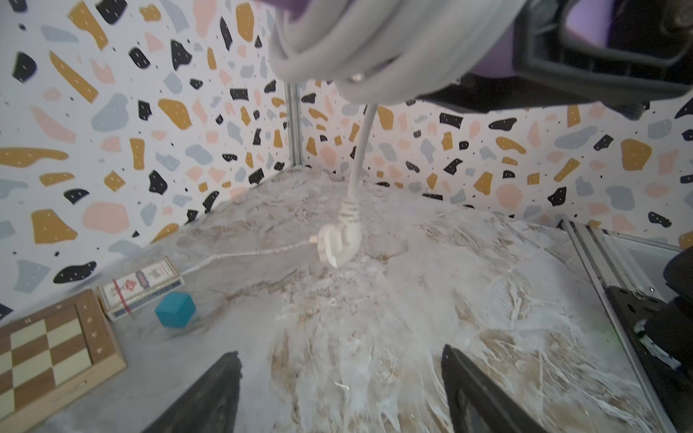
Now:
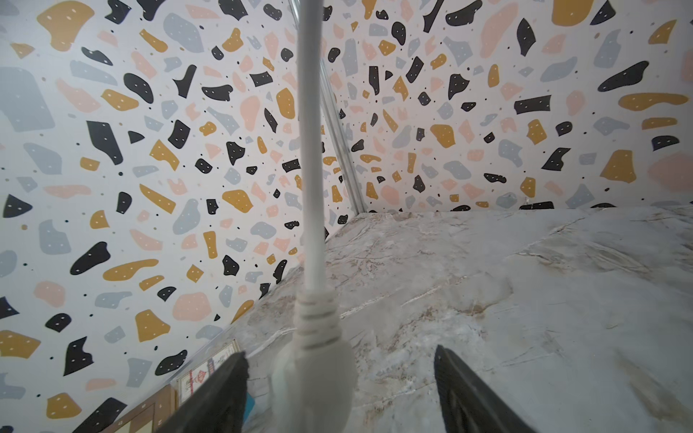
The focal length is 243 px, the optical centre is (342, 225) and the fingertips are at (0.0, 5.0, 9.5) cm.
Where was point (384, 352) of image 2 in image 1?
[315, 279]
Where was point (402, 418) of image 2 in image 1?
[326, 320]
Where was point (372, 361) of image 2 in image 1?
[305, 284]
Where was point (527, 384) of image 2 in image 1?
[405, 302]
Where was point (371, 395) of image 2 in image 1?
[304, 306]
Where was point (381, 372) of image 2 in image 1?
[312, 291]
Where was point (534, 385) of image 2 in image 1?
[408, 303]
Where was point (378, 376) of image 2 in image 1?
[310, 294]
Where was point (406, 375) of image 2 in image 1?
[330, 294]
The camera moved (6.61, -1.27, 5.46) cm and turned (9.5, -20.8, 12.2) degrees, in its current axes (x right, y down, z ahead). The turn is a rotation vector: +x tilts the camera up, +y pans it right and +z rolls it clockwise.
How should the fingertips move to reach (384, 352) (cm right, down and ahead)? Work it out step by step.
Same point in image 1: (315, 279)
Lens distortion: small
With the camera's turn undone = (315, 279) rotated by (-9.5, 20.8, -12.2) degrees = (423, 321)
Parallax in x = 423 - 384 = 39 px
Pixels from centre = 423 - 342 = 81 px
Depth = (focal length * move right - pixels from centre * move ahead) / parallax = (243 * 6.61 - 81 * 5.46) / 39 = (1606.23 - 442.26) / 39 = 1163.97 / 39 = 29.8 cm
Right of the camera ~ 5.2 cm
Down from the camera ~ 14.6 cm
From the fingertips = (right, down, depth) - fingertips = (5.2, 14.6, 29.8) - (0.0, 5.0, 9.5) = (5.2, 9.6, 20.3) cm
Would the fingertips close on that exact spot? no
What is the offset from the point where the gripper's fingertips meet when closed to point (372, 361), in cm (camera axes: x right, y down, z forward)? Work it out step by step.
Same point in image 1: (305, 284)
Lens distortion: small
With the camera's turn undone = (305, 284) rotated by (-9.5, 20.8, -12.2) degrees = (413, 328)
Parallax in x = 413 - 372 = 41 px
Pixels from centre = 413 - 342 = 71 px
Depth = (focal length * move right - pixels from centre * move ahead) / parallax = (243 * 6.61 - 71 * 5.46) / 41 = (1606.23 - 387.66) / 41 = 1218.57 / 41 = 29.7 cm
Right of the camera ~ 3.7 cm
Down from the camera ~ 15.5 cm
From the fingertips = (right, down, depth) - fingertips = (3.7, 15.5, 29.7) - (0.0, 5.0, 9.5) = (3.7, 10.5, 20.2) cm
Would the fingertips close on that exact spot? no
